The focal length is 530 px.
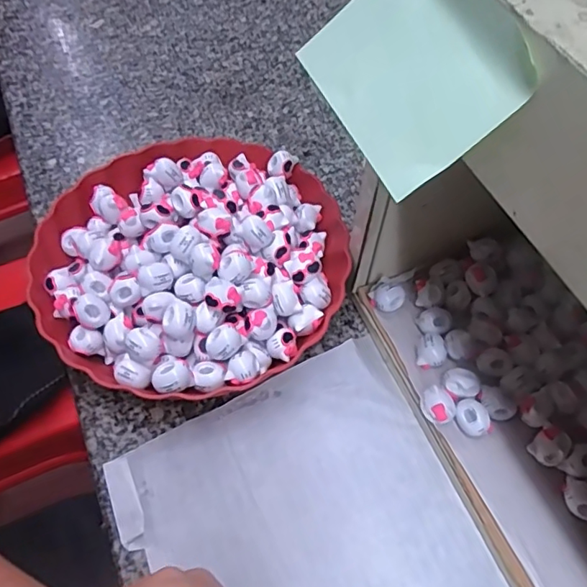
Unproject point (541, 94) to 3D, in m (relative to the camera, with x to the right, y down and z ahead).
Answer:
(0.089, -0.072, 0.193)

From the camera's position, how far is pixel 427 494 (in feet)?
1.210

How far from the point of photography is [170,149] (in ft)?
1.602

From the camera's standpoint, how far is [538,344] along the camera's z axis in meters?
0.407

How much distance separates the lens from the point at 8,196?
0.945m

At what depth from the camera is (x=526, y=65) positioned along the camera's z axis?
192 mm

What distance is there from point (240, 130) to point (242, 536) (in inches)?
16.43

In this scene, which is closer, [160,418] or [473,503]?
[473,503]

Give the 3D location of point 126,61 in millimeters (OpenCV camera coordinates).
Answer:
(-206, -286, 657)

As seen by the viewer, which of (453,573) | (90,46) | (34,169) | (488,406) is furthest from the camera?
(90,46)

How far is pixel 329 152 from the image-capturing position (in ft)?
1.879

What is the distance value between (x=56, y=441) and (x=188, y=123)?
0.424 metres

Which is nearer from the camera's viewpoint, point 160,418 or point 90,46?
point 160,418

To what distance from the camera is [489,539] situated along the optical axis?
0.345 meters

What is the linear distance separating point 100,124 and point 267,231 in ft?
0.978

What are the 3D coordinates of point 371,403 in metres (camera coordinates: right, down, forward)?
(0.059, 0.082, 0.401)

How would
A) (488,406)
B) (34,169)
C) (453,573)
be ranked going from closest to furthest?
(453,573)
(488,406)
(34,169)

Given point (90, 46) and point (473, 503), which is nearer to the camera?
point (473, 503)

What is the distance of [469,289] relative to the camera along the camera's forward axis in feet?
1.403

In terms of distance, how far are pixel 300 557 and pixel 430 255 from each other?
0.814 feet

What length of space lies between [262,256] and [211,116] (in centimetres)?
26.2

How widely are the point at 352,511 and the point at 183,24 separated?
652 millimetres

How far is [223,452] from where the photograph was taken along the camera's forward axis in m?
0.380
